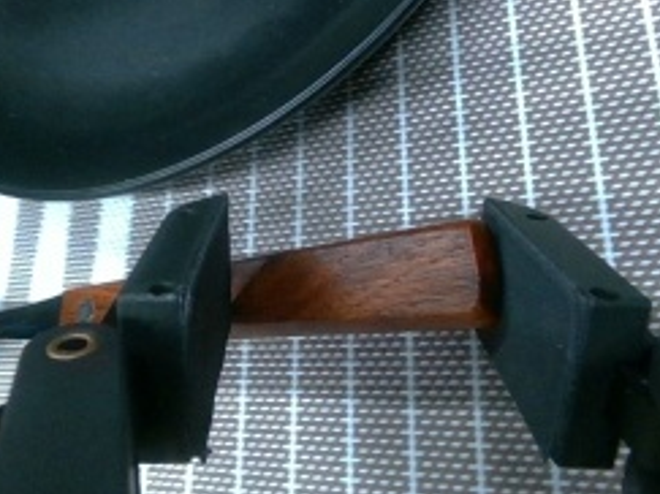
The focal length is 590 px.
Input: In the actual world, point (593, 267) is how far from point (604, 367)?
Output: 1.2 cm
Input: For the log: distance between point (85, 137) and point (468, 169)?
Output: 9.7 cm
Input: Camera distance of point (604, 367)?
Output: 7.3 cm
